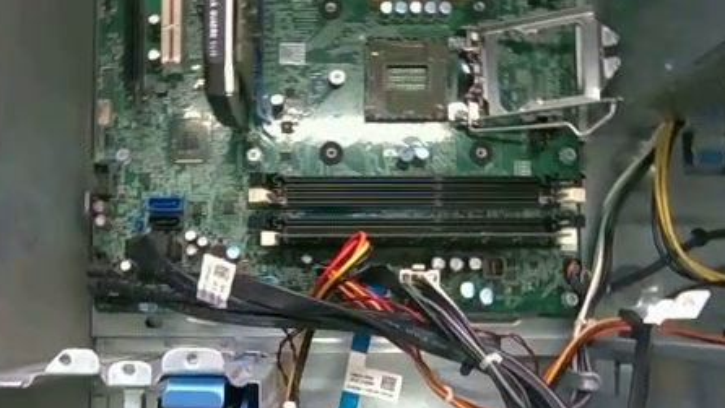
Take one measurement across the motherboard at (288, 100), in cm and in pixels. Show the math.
Real size: about 23.9 cm
Endpoints: (97, 96), (586, 107)
Apparent size = sqrt((586 - 97)^2 + (107 - 96)^2) = 489 px
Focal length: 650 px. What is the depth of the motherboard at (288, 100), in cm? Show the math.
Depth = focal length * real size / apparent size = 650 * 23.9 / 489 = 31.8 cm
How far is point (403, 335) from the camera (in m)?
0.264
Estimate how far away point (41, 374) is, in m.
0.183
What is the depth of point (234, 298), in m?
0.251
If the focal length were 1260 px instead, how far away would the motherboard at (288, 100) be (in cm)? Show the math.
Depth = focal length * real size / apparent size = 1260 * 23.9 / 489 = 61.6 cm
